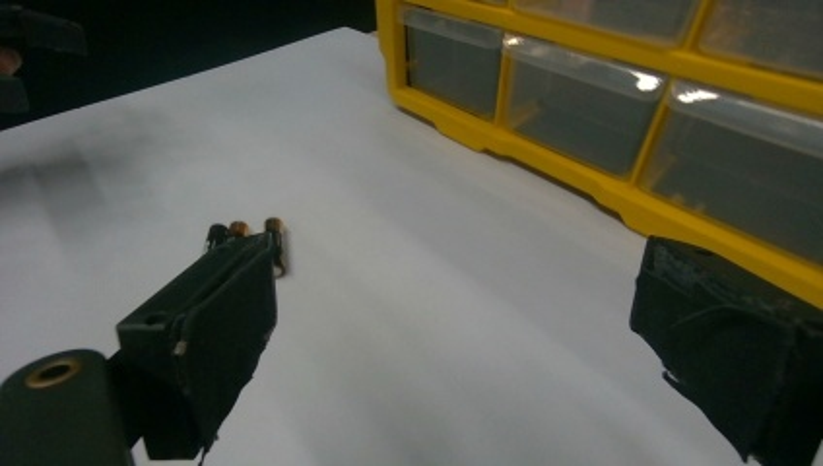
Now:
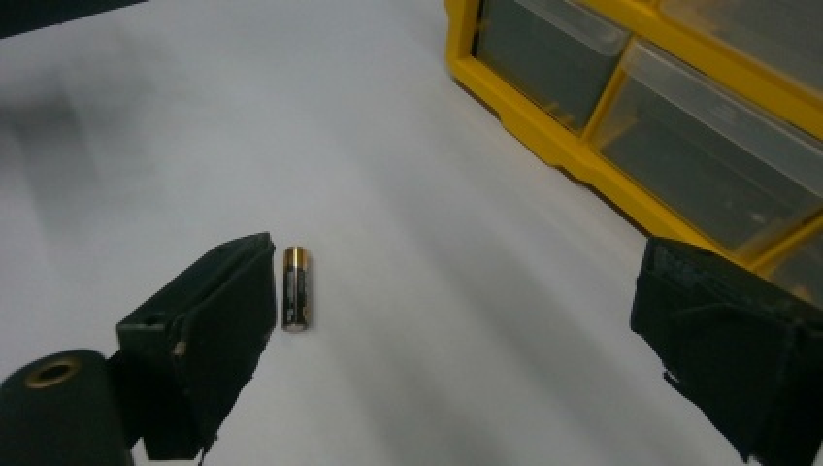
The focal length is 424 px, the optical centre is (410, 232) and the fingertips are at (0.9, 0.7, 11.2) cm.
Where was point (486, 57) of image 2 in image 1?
[420, 86]
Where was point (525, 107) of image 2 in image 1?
[453, 112]
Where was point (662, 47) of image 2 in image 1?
[524, 33]
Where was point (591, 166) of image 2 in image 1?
[507, 140]
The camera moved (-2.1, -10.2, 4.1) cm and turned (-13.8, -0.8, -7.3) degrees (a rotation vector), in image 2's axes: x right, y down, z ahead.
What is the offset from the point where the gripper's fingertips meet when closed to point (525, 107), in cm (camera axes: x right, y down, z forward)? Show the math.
Same point in image 1: (453, 112)
Lens distortion: small
Without the rotation = (453, 112) rotated by (13.8, 0.8, 7.3) degrees = (487, -1)
Disparity in y = -1 − 107 = -108 px
Pixels from centre = -1 − 232 = -233 px
Depth = (focal length × move down − pixels from centre × move ahead) / disparity = (424 × (-10.2) − (-233) × 4.1) / (-108) = (-4324.8 − (-955.3)) / (-108) = -3369.5 / (-108) = 31.2 cm
Right of the camera = (x − centre x) × depth / focal length = (525 − 410) × 31.2 / 424 = 8.5 cm
Down from the camera = (y − centre y) × depth / focal length = (107 − 232) × 31.2 / 424 = -9.2 cm
From the fingertips = (right, down, depth) − fingertips = (8.5, -9.2, 31.2) − (0.9, 0.7, 11.2) = (7.6, -9.9, 20.0) cm
Between the fingers? no
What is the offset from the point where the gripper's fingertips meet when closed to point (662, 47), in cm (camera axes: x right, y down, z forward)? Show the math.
Same point in image 1: (524, 33)
Lens distortion: small
Without the rotation = (524, 33) rotated by (13.8, 0.8, 7.3) degrees = (585, -91)
Disparity in y = -91 − 47 = -138 px
Pixels from centre = -91 − 232 = -323 px
Depth = (focal length × move down − pixels from centre × move ahead) / disparity = (424 × (-10.2) − (-323) × 4.1) / (-138) = (-4324.8 − (-1324.3)) / (-138) = -3000.5 / (-138) = 21.7 cm
Right of the camera ≈ 13.1 cm
Down from the camera ≈ -9.6 cm
From the fingertips = (right, down, depth) − fingertips = (13.1, -9.6, 21.7) − (0.9, 0.7, 11.2) = (12.2, -10.3, 10.5) cm
Between the fingers? no
